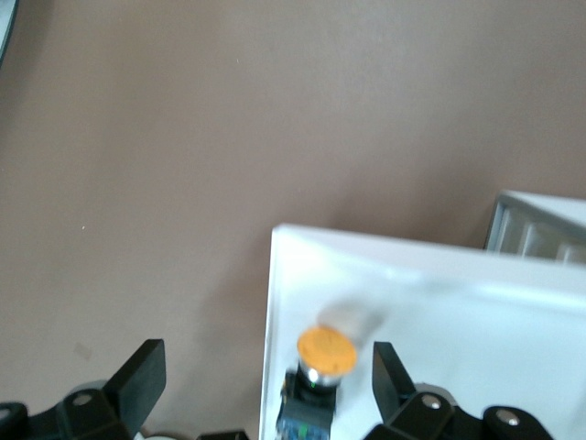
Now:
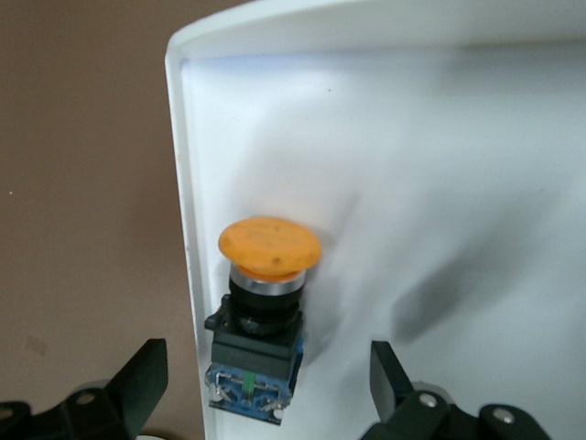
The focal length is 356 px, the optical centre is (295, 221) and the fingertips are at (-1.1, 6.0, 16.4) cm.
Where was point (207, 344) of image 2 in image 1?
[274, 397]
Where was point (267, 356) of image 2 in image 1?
[317, 415]
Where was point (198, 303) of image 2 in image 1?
[267, 362]
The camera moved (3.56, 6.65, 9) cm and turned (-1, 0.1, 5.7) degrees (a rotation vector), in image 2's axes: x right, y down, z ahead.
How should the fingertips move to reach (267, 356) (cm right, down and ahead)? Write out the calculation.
Match in image 1: (317, 415)
Lens distortion: small
Without the rotation = (317, 415) rotated by (1, -0.1, -5.7) degrees = (335, 404)
Disparity in x = 335 - 267 = 68 px
Pixels from centre = 335 - 295 = 40 px
Depth = (focal length * move right - pixels from centre * move ahead) / disparity = (356 * 3.56 - 40 * 9) / 68 = (1267.36 - 360) / 68 = 907.36 / 68 = 13.3 cm
Right of the camera = (x - centre x) * depth / focal length = (267 - 295) * 13.3 / 356 = -1.0 cm
Down from the camera = (y - centre y) * depth / focal length = (356 - 221) * 13.3 / 356 = 5.0 cm
Offset = (right, down, depth) - fingertips = (-1.0, 5.0, 13.3) - (-1.1, 6.0, 16.4) = (0.1, -1.0, -3.1) cm
Would closing now pinch that exact spot? maybe
